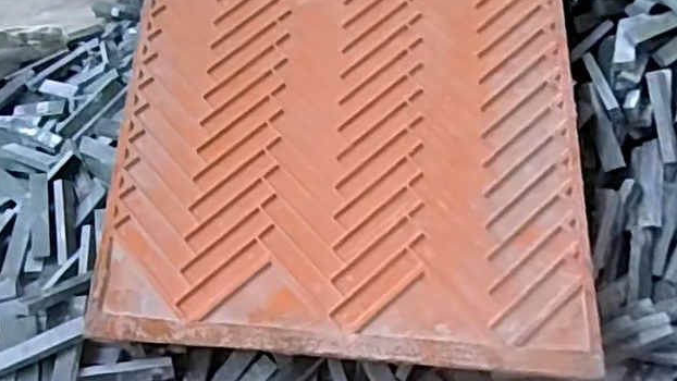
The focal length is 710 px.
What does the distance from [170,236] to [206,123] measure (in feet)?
0.270

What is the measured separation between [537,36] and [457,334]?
216mm

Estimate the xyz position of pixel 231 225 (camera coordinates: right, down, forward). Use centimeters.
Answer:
(-6.9, 2.3, 45.4)

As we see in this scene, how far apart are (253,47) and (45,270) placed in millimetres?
215

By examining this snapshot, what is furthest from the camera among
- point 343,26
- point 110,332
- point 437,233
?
point 343,26

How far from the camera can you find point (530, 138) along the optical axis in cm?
48.4

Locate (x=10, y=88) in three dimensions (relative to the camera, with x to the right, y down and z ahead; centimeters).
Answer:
(-28.9, -8.9, 59.4)

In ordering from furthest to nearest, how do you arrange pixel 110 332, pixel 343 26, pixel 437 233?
1. pixel 343 26
2. pixel 437 233
3. pixel 110 332

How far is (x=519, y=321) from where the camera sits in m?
0.441

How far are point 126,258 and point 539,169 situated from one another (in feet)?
0.878

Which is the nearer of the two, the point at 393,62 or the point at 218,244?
the point at 218,244

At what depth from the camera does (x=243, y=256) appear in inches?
17.59

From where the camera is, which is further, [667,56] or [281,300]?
[667,56]

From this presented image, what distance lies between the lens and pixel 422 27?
510 mm

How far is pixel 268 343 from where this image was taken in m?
0.426

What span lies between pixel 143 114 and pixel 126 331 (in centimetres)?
14.7

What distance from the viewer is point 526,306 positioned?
0.444m

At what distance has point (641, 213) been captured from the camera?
1.726 ft

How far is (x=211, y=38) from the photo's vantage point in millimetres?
498

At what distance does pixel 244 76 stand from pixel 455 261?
0.610 ft

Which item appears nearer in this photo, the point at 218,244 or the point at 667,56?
the point at 218,244

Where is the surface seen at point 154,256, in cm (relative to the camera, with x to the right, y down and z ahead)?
(-11.6, 4.2, 44.1)

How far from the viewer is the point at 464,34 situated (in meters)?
0.510
